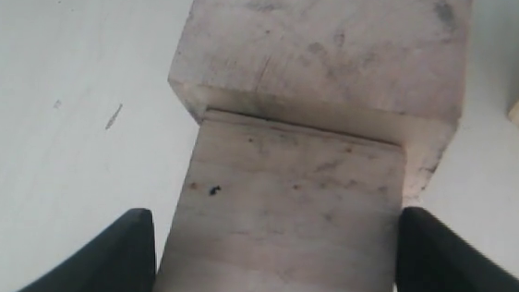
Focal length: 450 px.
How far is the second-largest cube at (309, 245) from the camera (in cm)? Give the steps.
Actual size ≈ 5.7 cm
Opposite edges: (174, 218), (394, 262)
Size in pixels = √((394 - 174)² + (262 - 218)²) = 224 px
Distance from the camera = focal length × actual size / size in pixels = 450 × 5.7 / 224 = 11.5 cm
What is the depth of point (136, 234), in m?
0.10
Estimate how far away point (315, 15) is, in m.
0.12
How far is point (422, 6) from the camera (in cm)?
11.4
